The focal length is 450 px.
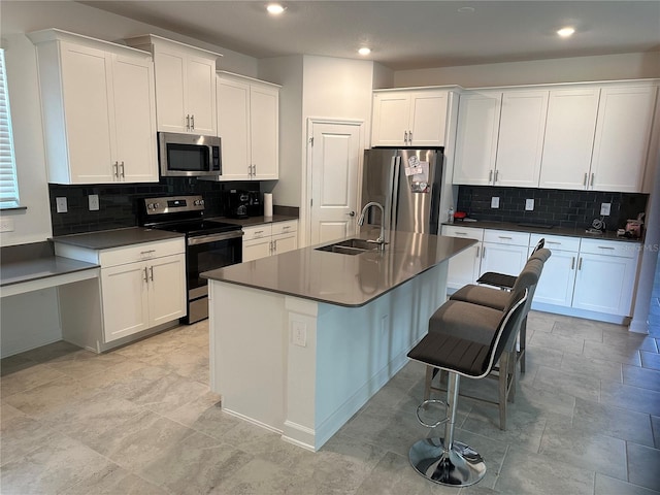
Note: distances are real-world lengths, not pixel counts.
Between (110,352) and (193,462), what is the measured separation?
5.52 feet

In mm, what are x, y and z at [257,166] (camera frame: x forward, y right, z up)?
(5133, -826, 920)

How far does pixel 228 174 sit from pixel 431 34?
241cm

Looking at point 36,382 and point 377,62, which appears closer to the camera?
point 36,382

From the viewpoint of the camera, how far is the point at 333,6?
3385 millimetres

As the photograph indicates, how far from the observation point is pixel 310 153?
5.25m

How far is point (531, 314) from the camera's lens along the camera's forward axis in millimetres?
4859

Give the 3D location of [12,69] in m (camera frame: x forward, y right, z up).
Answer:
(3.22, -2.26, 1.27)

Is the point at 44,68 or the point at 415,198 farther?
the point at 415,198

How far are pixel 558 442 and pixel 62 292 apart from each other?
3762mm

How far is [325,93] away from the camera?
5164 mm

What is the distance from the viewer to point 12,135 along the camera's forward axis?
3.29 meters

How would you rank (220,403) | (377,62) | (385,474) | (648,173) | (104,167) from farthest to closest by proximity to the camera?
(377,62) > (648,173) > (104,167) > (220,403) > (385,474)

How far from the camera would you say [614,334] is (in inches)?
170

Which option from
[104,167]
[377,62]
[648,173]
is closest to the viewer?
[104,167]

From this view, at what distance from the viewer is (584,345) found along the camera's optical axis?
13.1 ft

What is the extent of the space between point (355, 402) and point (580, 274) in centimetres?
306

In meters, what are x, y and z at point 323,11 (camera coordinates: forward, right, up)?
(3.51, -0.05, 1.83)

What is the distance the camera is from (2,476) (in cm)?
220

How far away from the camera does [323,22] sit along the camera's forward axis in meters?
3.78

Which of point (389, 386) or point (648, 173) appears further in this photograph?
point (648, 173)

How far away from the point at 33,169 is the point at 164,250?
112cm

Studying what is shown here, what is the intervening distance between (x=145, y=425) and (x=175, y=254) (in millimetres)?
1644
